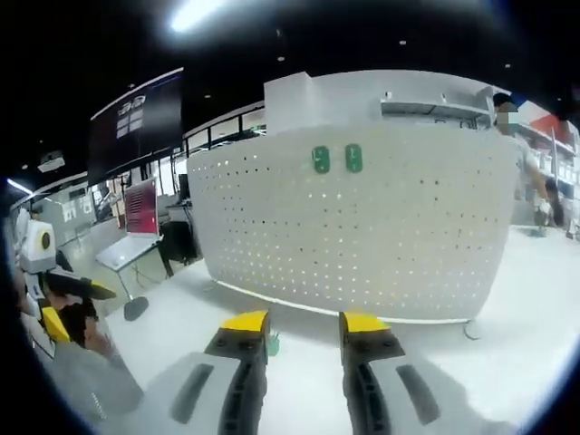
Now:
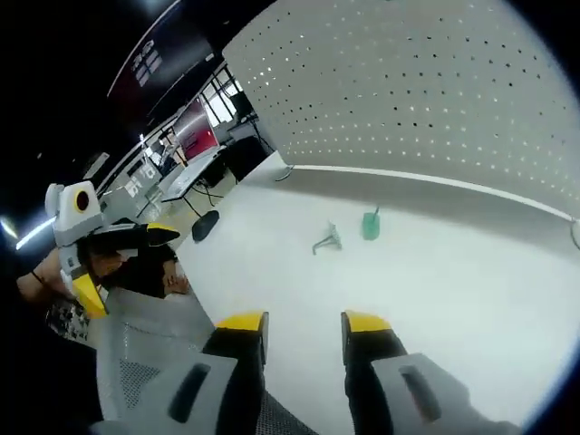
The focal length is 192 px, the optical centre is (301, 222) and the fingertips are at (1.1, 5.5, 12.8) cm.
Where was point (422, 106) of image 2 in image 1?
[329, 264]
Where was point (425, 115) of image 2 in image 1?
[329, 270]
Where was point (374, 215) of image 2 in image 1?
[275, 337]
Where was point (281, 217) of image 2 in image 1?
[203, 325]
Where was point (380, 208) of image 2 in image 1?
[281, 333]
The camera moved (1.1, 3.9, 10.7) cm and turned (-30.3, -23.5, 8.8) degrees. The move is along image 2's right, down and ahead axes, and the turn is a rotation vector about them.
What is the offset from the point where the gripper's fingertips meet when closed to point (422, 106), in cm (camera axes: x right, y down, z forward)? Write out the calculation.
Same point in image 1: (329, 264)
Lens distortion: too large to triangulate
Estimated depth ~ 18.5 cm
Right of the camera ~ 16.3 cm
Down from the camera ~ -15.7 cm
From the fingertips = (right, down, depth) - fingertips = (16.3, -15.7, 18.5) - (1.1, 5.5, 12.8) = (15.2, -21.2, 5.7) cm
Between the fingers? no
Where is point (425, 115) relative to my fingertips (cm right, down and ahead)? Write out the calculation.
Same point in image 1: (329, 270)
Lens distortion: too large to triangulate
Estimated depth ~ 19.3 cm
Right of the camera ~ 17.1 cm
Down from the camera ~ -14.8 cm
From the fingertips = (right, down, depth) - fingertips = (17.1, -14.8, 19.3) - (1.1, 5.5, 12.8) = (16.0, -20.3, 6.5) cm
Between the fingers? no
